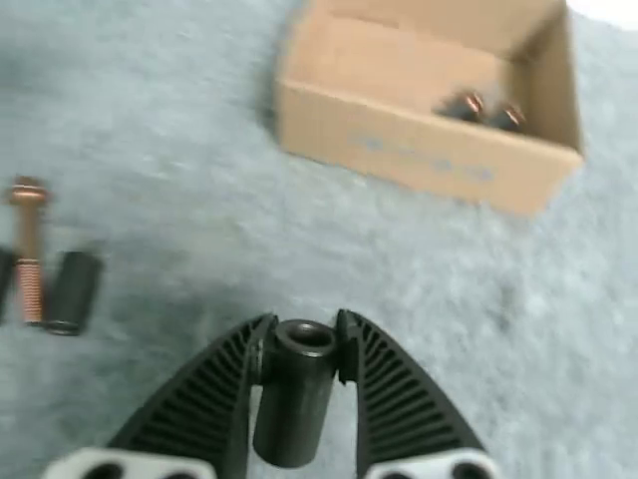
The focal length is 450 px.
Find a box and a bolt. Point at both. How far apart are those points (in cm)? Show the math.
Box: at (369, 67), depth ≈ 30.7 cm
Bolt: at (27, 195), depth ≈ 21.6 cm
Difference across the image ≈ 19.7 cm
Depth difference = 30.7 − 21.6 = 9.1 cm
Total distance = √(difference across the image² + depth difference²) = √(19.7² + 9.1²) = 21.7 cm
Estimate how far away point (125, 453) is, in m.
0.072
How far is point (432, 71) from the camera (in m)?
0.312
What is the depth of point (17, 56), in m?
0.273
